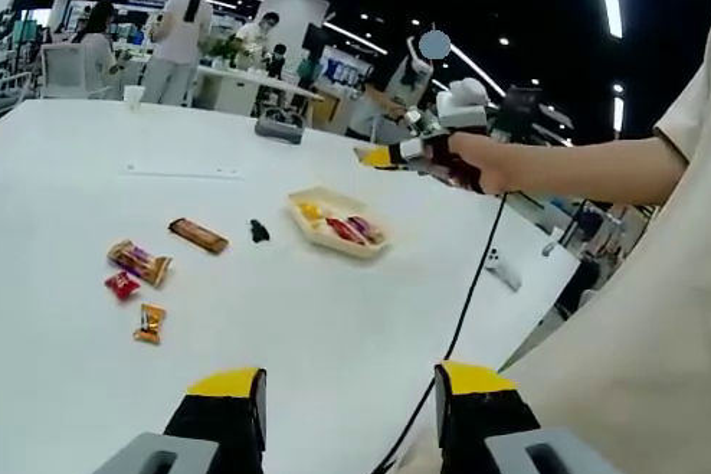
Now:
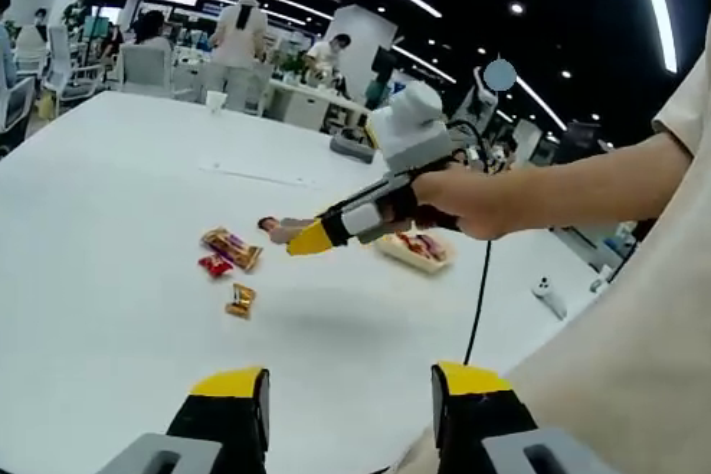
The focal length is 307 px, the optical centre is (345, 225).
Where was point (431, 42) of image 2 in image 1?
[363, 17]
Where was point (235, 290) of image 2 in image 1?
[142, 312]
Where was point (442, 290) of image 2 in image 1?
[380, 275]
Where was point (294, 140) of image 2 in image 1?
[218, 128]
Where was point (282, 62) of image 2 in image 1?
[211, 48]
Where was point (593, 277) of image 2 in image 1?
[544, 240]
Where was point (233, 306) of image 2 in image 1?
[142, 331]
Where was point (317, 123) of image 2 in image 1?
[248, 107]
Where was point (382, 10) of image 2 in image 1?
out of view
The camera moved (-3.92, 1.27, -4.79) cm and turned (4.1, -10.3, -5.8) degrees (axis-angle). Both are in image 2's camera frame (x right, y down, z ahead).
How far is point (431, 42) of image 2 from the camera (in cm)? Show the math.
In image 1: (363, 17)
Lens distortion: too large to triangulate
Depth by eye ≈ 514.6 cm
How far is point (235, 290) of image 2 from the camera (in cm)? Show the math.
In image 1: (142, 312)
Lens distortion: too large to triangulate
Depth by eye ≈ 32.6 cm
